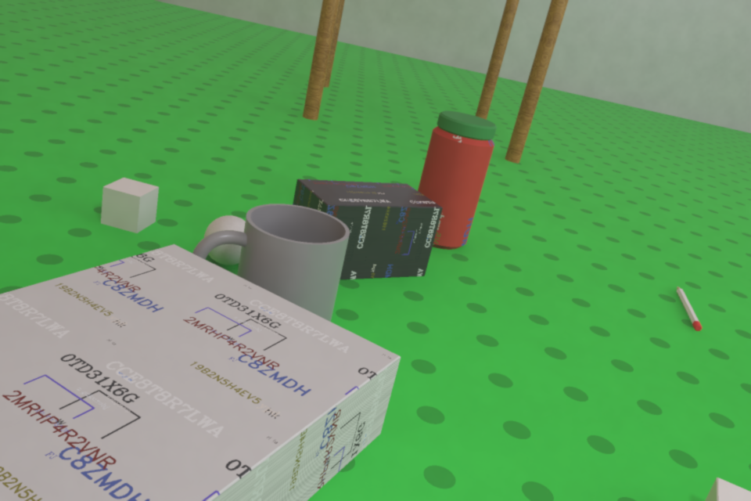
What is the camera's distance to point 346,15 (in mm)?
2573

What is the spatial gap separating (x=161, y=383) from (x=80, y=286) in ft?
0.342

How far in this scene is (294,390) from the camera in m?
0.341

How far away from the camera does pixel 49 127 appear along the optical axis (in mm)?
840

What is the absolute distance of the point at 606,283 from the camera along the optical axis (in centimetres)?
75.0

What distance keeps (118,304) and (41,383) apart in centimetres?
8.2

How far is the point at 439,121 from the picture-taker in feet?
2.322

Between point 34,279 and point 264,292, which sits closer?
point 264,292

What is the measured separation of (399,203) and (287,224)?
124 mm

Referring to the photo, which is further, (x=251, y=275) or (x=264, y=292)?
(x=251, y=275)

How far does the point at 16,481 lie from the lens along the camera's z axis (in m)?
0.250

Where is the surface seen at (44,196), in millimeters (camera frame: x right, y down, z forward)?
(-314, -51, 639)

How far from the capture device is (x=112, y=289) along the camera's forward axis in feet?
1.293

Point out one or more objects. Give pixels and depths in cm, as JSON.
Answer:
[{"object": "box", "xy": [377, 225], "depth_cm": 60.3}, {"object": "cube", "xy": [129, 204], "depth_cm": 60.0}]

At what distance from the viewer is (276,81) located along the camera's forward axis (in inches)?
58.49

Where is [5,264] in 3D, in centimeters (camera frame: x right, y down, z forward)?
(-27.8, 1.1, 50.7)

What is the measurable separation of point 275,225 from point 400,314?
13.2 centimetres

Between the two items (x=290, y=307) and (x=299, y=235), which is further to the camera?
(x=299, y=235)
